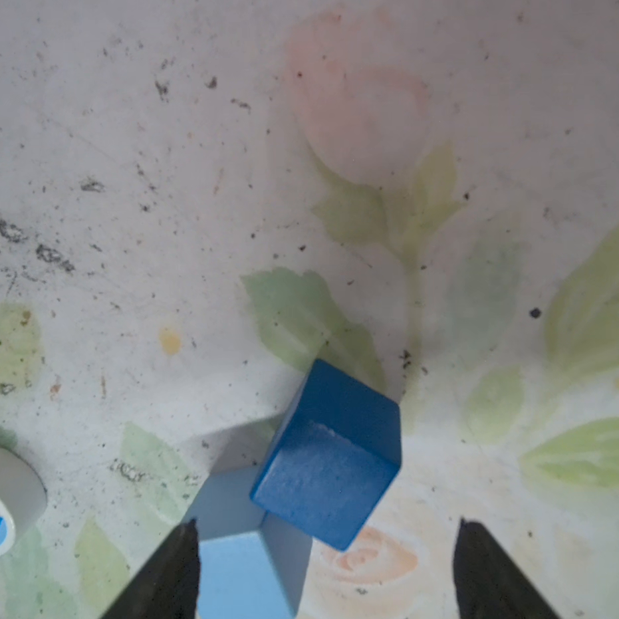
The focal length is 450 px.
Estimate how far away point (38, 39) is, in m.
0.124
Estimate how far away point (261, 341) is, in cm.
13.8
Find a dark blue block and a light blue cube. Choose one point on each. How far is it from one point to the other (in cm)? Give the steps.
Dark blue block: at (333, 462), depth ≈ 11.2 cm
Light blue cube: at (253, 554), depth ≈ 12.4 cm
Offset in the image plane ≈ 3.5 cm
Depth offset = 12.4 - 11.2 = 1.2 cm
Total distance = √(offset in the image plane² + depth offset²) = √(3.5² + 1.2²) = 3.7 cm
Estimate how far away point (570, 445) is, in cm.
13.2
